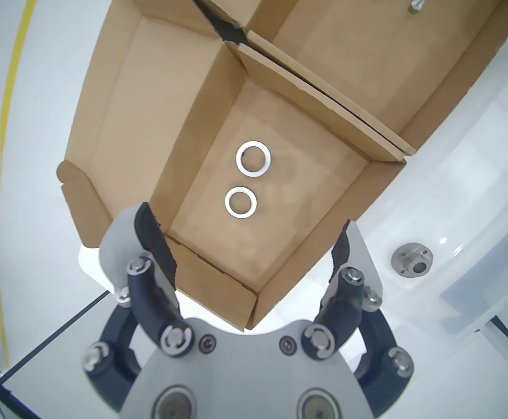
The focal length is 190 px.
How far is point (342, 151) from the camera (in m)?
0.25
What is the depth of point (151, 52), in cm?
24.6
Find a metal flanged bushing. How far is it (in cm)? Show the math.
Location: (247, 144)
Opposite edges: (253, 141), (253, 177)
Size in pixels = 177 - 141 = 36 px
True size ≈ 4.9 cm
Distance = focal length × true size / size in pixels = 190 × 4.9 / 36 = 25.9 cm
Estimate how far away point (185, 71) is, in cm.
21.5
